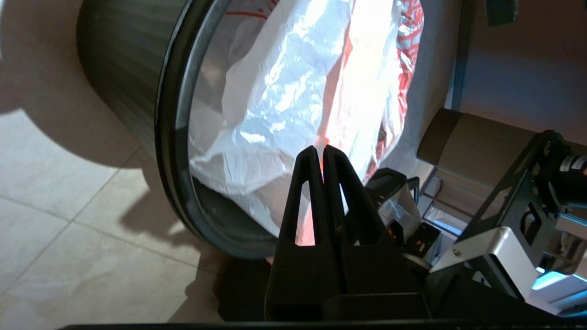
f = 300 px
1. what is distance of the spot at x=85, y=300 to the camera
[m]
Depth: 0.439 m.
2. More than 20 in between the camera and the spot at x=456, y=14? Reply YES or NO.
YES
